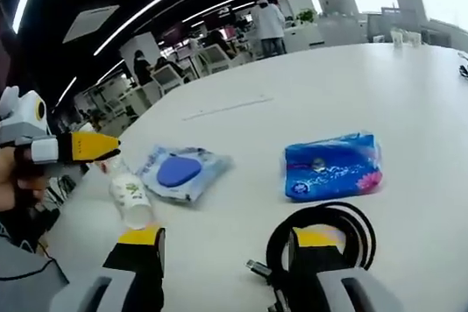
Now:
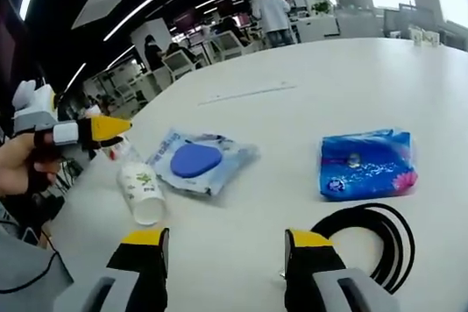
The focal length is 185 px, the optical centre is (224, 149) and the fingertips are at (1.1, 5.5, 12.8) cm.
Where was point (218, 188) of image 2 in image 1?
[196, 195]
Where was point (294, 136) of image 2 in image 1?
[266, 145]
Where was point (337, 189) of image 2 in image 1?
[302, 191]
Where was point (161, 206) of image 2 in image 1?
[149, 213]
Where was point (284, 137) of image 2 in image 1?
[257, 147]
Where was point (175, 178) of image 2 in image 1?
[161, 187]
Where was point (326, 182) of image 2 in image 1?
[291, 185]
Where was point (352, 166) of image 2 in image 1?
[317, 170]
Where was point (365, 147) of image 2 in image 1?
[328, 152]
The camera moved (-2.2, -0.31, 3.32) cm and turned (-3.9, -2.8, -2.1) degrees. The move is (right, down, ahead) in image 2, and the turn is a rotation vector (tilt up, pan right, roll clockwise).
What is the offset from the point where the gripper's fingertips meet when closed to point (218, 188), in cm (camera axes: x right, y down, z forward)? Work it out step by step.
Match in image 1: (196, 195)
Lens distortion: small
Without the rotation = (196, 195) rotated by (3.9, 2.8, 2.1) degrees = (204, 181)
Disparity in x = 204 - 218 = -14 px
Pixels from centre = 204 - 224 = -20 px
Depth = (focal length * move right - pixels from centre * move ahead) / disparity = (185 * (-2.2) - (-20) * 3.32) / (-14) = (-407 - (-66.4)) / (-14) = -340.6 / (-14) = 24.3 cm
Right of the camera ≈ -0.9 cm
Down from the camera ≈ 5.3 cm
Offset = (right, down, depth) - fingertips = (-0.9, 5.3, 24.3) - (1.1, 5.5, 12.8) = (-2.0, -0.2, 11.5) cm
Would the fingertips close on that exact spot? no
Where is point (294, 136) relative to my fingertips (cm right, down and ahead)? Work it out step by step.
Match in image 1: (266, 145)
Lens distortion: too large to triangulate
Depth ≈ 28.4 cm
Right of the camera ≈ 11.2 cm
Down from the camera ≈ -2.1 cm
Offset = (right, down, depth) - fingertips = (11.2, -2.1, 28.4) - (1.1, 5.5, 12.8) = (10.1, -7.6, 15.6) cm
Would the fingertips close on that exact spot? no
